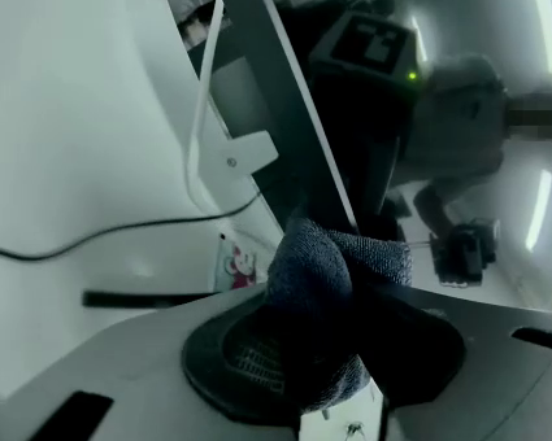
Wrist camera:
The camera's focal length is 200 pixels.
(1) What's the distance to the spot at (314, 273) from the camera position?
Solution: 3.6 inches
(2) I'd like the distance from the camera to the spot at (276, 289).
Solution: 3.5 inches
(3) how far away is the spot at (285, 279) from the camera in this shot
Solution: 3.5 inches
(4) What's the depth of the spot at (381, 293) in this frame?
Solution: 3.2 inches
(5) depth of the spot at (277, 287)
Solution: 3.5 inches
